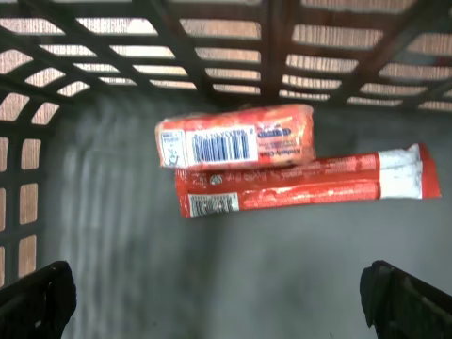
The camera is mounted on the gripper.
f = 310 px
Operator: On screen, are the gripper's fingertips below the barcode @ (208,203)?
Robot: Yes.
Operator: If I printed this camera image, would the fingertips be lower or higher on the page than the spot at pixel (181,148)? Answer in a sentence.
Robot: The fingertips are lower in the camera image.
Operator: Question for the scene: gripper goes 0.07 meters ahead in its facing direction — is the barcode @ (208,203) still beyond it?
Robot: yes
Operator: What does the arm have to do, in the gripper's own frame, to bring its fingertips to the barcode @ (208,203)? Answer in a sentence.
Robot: Move the gripper 0.008 meters left, 0.032 meters down and 0.095 meters forward.
